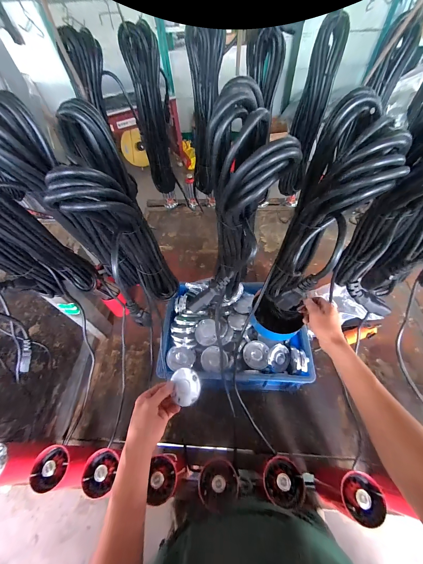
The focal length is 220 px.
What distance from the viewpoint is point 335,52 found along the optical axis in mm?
430

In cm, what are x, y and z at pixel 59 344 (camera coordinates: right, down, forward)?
(-54.7, 22.3, 79.3)

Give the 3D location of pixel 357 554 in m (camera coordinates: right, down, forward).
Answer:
(0.723, 1.347, 1.091)

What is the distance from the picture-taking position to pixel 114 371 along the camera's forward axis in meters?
0.73

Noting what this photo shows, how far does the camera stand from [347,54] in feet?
2.23

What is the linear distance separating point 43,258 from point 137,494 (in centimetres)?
44.2

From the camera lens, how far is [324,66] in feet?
1.45

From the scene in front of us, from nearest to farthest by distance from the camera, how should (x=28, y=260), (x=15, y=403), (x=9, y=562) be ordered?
(x=28, y=260)
(x=15, y=403)
(x=9, y=562)

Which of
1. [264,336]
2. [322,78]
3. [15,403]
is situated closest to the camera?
[322,78]

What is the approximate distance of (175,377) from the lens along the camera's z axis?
501 mm

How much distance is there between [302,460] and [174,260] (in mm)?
879

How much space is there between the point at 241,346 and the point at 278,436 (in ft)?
0.88

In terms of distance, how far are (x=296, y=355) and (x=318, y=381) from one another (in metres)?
0.21

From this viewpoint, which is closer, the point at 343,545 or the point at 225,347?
the point at 225,347

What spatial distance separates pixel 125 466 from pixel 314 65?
0.84 meters

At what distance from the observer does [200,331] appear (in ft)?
2.10

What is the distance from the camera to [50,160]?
26.1 cm

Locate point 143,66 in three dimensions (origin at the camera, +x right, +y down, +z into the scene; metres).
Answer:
(-0.142, -0.449, 0.459)

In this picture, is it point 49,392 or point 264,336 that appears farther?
point 49,392

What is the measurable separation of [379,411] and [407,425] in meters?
0.04

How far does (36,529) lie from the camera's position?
3.630 ft

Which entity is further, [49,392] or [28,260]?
[49,392]

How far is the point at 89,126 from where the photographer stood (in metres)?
0.21
